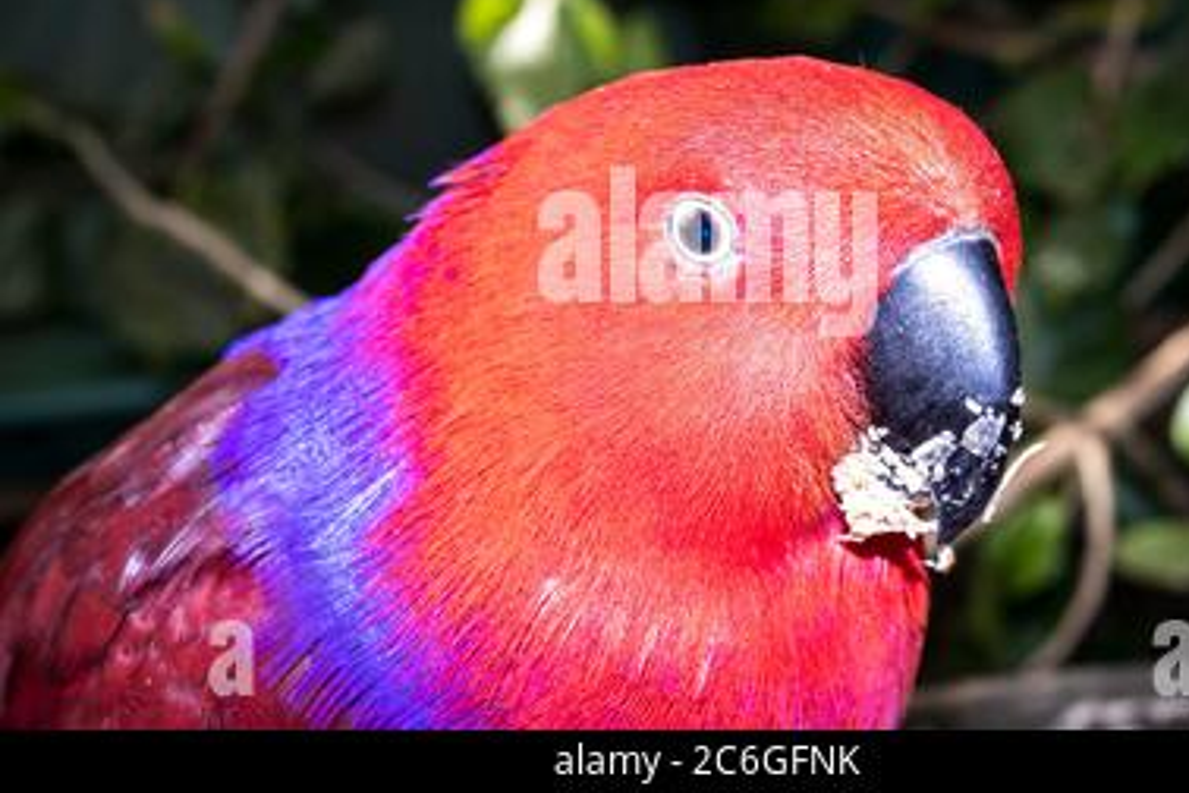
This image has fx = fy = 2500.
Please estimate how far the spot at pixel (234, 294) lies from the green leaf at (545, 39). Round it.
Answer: 0.13 m
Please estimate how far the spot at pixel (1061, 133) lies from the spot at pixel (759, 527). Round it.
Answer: 0.20 m
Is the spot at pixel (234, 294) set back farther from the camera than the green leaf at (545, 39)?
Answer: yes
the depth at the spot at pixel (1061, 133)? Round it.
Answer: 0.50 m
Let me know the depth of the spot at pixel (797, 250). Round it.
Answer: 0.32 m
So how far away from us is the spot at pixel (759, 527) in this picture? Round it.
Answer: 0.33 m
